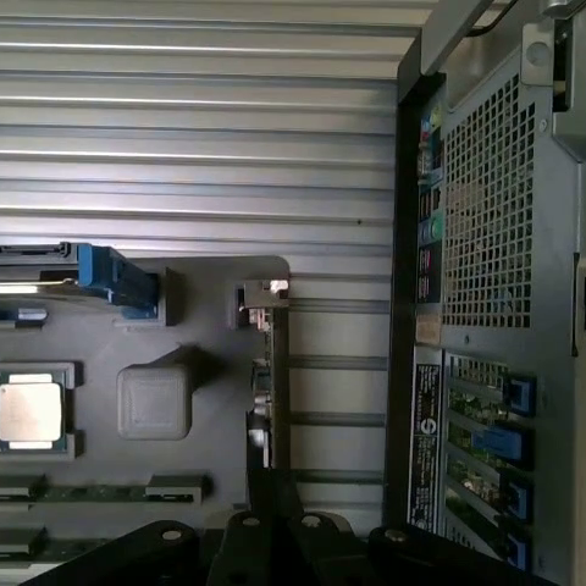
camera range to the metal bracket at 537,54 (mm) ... 183
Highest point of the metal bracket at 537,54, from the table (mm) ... 161
